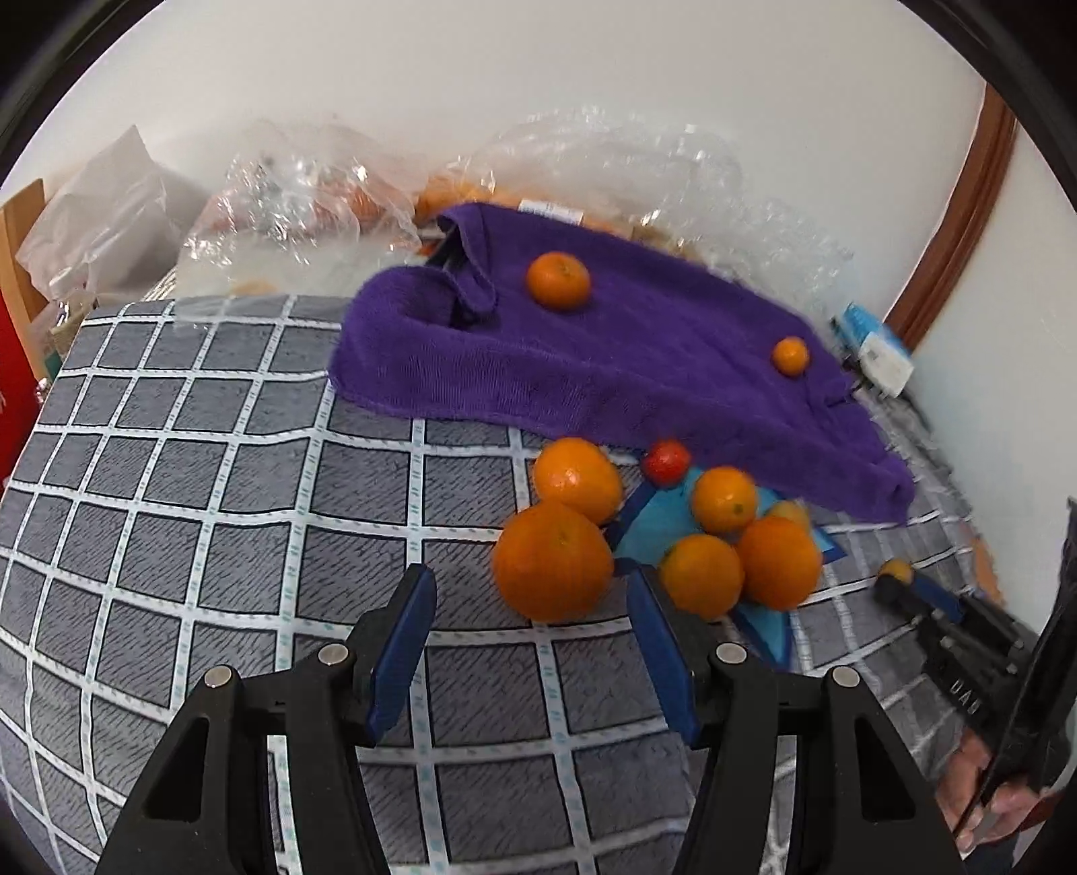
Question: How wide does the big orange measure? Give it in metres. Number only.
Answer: 0.038

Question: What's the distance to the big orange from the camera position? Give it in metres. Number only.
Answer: 0.121

